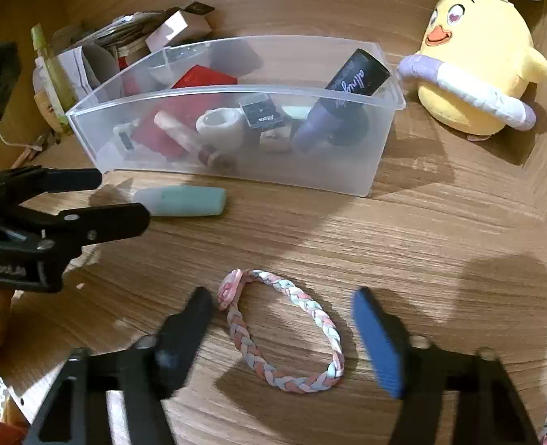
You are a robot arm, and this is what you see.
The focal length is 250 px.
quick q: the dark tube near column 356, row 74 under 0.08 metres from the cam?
Nope

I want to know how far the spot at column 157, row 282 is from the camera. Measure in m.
Approximately 0.138 metres.

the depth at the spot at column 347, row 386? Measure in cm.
Estimated at 9.6 centimetres.

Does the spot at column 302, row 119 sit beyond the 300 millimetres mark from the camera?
Nope

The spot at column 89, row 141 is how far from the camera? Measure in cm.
Estimated at 18.0 centimetres.

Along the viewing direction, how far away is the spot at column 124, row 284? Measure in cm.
13.8 centimetres or so.

